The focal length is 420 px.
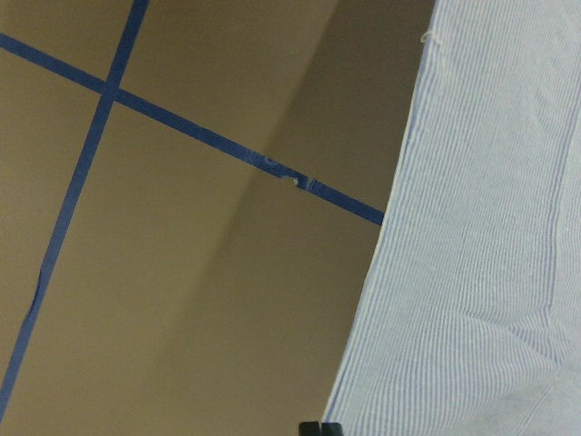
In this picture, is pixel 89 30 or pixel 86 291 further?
pixel 86 291

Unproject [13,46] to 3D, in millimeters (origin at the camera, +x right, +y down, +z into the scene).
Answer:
(-195, -122, 295)

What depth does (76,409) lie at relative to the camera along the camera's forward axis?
0.352 metres

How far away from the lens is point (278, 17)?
0.284 metres

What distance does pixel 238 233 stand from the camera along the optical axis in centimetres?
31.5

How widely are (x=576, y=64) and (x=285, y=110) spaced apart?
0.190 meters

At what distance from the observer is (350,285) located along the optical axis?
0.320 meters

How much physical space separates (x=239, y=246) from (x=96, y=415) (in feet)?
0.633

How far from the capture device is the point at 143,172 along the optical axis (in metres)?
0.310

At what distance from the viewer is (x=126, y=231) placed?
1.045 feet

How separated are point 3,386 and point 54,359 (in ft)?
0.144

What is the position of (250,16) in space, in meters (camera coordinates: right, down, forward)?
(-0.028, -0.137, 0.285)

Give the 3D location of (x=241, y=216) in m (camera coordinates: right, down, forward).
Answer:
(-0.036, -0.003, 0.312)

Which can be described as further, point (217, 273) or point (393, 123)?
point (217, 273)

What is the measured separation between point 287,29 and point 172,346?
25.2 centimetres

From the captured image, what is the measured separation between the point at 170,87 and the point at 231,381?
0.755 ft

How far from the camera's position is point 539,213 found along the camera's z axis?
0.890 ft

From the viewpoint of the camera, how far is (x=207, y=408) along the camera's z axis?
346 millimetres

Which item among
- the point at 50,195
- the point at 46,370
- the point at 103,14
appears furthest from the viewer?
the point at 46,370

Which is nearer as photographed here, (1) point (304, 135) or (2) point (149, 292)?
(1) point (304, 135)

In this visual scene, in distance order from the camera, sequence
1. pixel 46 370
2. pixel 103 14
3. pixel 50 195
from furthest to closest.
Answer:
1. pixel 46 370
2. pixel 50 195
3. pixel 103 14

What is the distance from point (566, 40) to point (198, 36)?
23.9cm

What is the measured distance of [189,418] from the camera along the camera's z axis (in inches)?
13.74
